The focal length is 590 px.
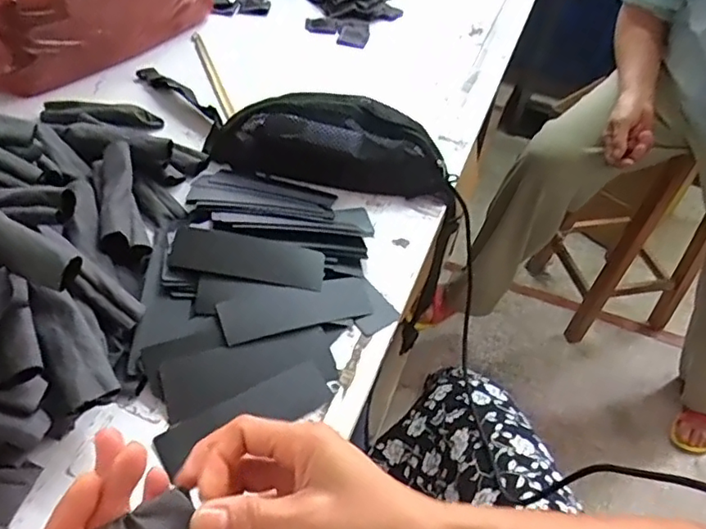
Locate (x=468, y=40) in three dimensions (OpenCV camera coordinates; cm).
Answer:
(19.8, -38.5, 101.0)

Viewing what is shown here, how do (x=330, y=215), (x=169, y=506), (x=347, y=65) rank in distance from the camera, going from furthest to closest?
1. (x=347, y=65)
2. (x=330, y=215)
3. (x=169, y=506)

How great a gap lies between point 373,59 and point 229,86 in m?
0.249

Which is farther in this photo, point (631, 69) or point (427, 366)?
point (427, 366)

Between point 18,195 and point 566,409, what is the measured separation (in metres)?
1.229

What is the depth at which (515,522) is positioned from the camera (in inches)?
12.98

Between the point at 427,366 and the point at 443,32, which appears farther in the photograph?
the point at 427,366

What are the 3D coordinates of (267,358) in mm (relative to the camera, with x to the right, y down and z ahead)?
(-78, 86, 538)

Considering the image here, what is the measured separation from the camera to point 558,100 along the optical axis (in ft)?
6.319

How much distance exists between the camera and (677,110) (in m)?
1.010

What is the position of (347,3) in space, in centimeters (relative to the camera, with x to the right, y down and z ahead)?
(-0.9, -45.1, 101.7)

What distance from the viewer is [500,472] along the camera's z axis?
0.604m

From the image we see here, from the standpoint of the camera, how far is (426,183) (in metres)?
0.721

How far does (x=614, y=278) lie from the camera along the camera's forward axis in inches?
61.58

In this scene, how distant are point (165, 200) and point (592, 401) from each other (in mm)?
1168

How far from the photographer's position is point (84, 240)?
55.1 cm

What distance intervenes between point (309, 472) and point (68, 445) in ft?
0.859

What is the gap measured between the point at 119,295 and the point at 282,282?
5.88 inches

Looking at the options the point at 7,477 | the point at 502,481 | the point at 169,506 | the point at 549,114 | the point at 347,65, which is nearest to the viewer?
the point at 169,506

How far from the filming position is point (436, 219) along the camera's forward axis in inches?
27.65

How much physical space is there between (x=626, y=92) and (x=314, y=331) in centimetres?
75.8

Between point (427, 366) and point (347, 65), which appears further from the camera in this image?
point (427, 366)

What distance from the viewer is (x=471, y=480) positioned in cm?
62.6
